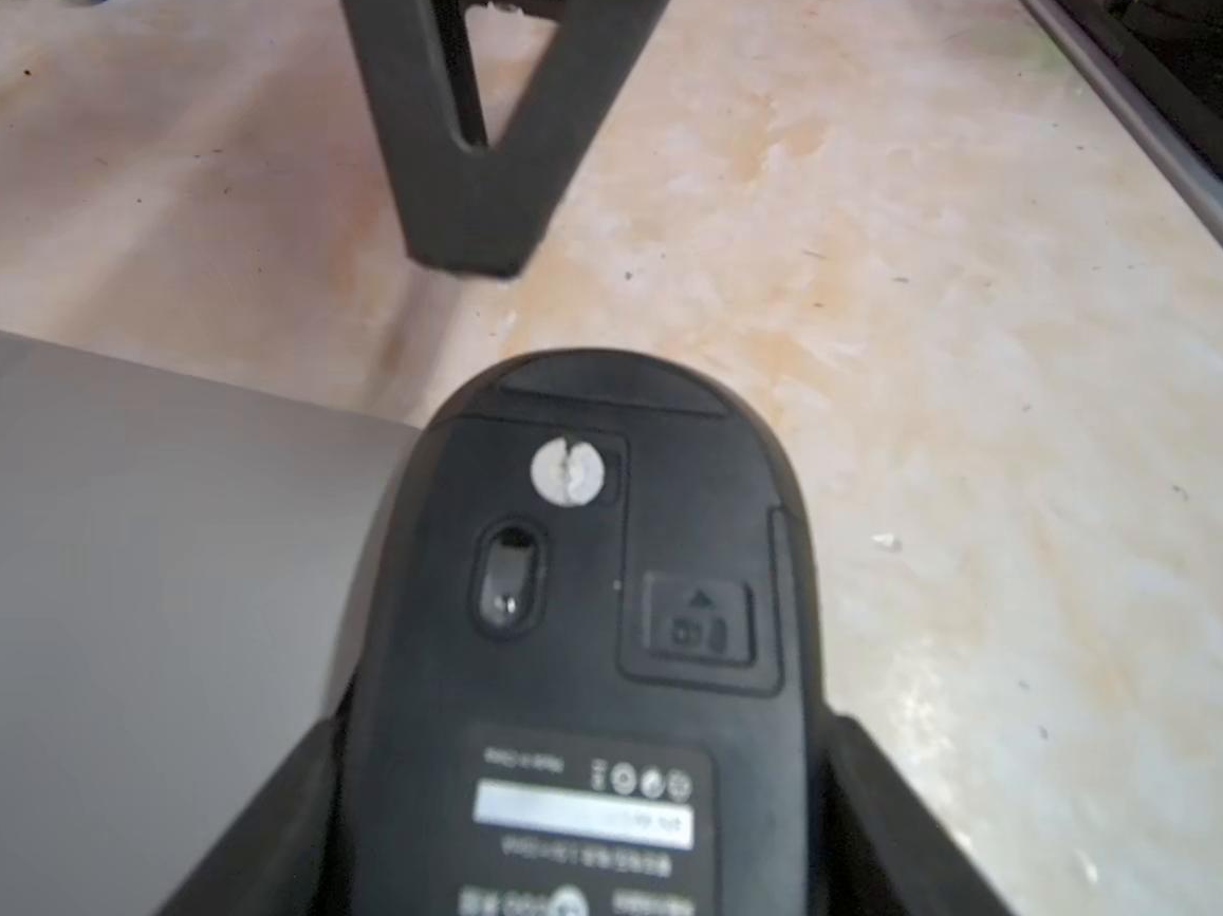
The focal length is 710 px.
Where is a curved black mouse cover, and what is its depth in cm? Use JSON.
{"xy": [581, 782], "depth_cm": 7.4}
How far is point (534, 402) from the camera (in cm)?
10.2
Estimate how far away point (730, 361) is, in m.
0.157
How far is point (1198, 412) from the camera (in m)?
0.148
